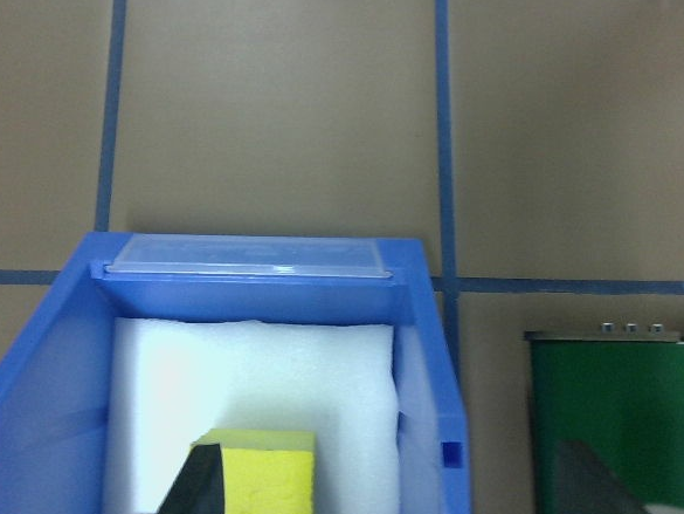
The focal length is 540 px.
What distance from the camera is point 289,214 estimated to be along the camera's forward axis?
374mm

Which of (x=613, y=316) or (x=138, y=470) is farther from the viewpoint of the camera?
(x=613, y=316)

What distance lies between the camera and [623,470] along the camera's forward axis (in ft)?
0.926

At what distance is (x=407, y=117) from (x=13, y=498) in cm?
31.8

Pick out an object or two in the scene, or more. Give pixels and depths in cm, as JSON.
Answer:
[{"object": "yellow block", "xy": [263, 488], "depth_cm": 26.0}]

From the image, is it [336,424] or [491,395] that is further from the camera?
[491,395]

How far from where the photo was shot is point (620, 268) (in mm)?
371

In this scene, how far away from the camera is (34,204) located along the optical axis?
37.4cm

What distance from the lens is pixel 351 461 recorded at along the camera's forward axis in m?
0.320

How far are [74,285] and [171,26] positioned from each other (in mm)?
214

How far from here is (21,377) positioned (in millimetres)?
240

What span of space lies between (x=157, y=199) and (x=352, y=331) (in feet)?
0.541

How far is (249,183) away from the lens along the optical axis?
1.239 ft

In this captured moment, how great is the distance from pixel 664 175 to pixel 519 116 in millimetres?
110

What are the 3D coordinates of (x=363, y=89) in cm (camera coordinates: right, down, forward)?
(1.5, -12.0, 39.0)

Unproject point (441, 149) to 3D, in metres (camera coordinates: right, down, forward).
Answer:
(0.070, -0.076, 0.383)

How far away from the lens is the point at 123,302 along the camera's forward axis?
1.051ft
